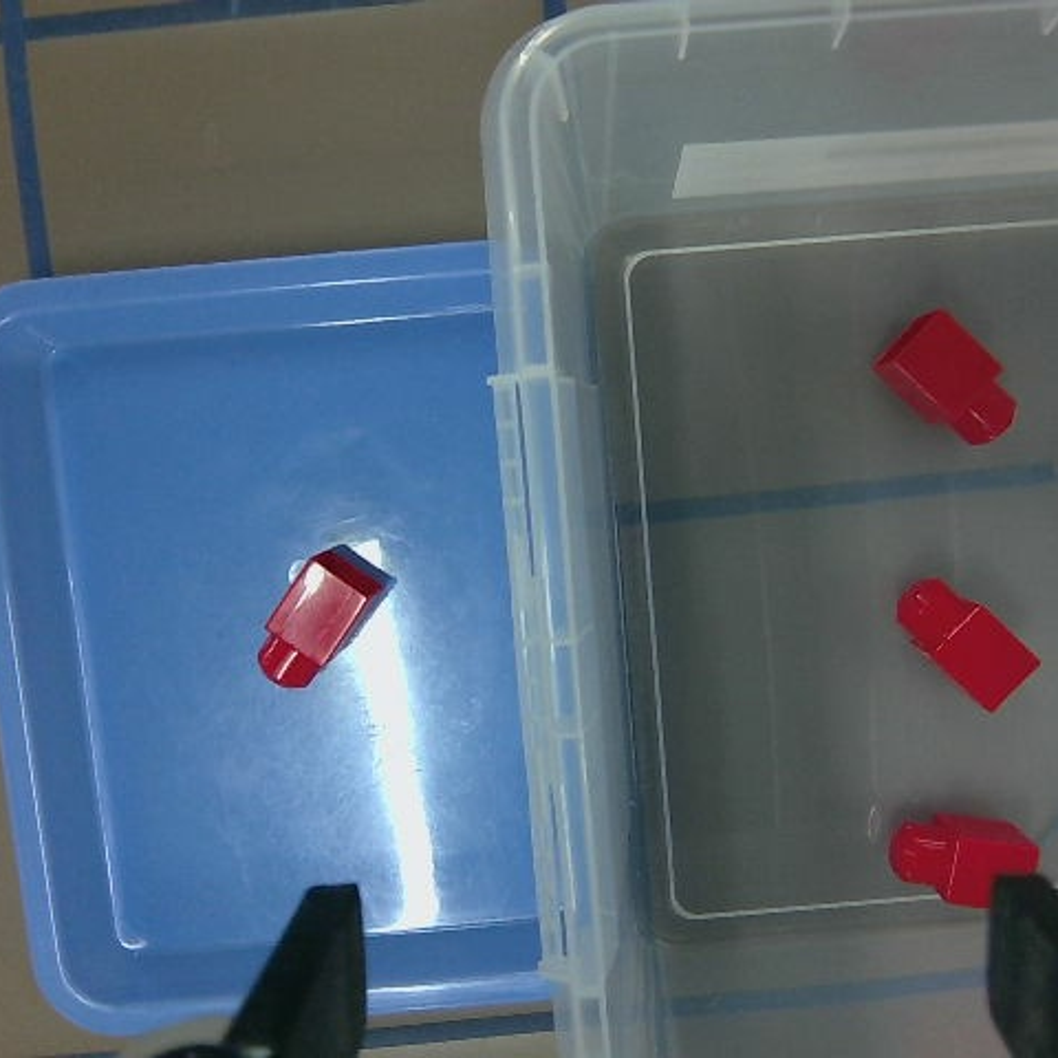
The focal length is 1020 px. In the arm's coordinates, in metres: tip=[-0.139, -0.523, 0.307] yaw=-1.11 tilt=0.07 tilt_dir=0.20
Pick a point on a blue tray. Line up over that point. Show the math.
Blue tray: pixel (179, 430)
Spot straight below the gripper: (612, 634)
Gap right in the image ≈ -0.192 m
Gap up in the image ≈ 0.095 m
Image right, in the arm's axes = (cos(yaw), sin(yaw)) = (cos(-1.11), sin(-1.11)) = (0.445, -0.896)
Image up, in the arm's axes = (-sin(yaw), cos(yaw)) = (0.896, 0.445)
Move = gap right · image right + gap up · image up = -0.192 · (0.445, -0.896) + 0.095 · (0.896, 0.445) = (0.000, 0.214) m
Target = tip + move = (-0.139, -0.523) + (0.000, 0.214) = (-0.139, -0.309) m
Distance to move = √(0.000² + 0.214²) = 0.214 m
Lined up before the move (within 0.02 m)? 0.214 ≥ 0.02, so no
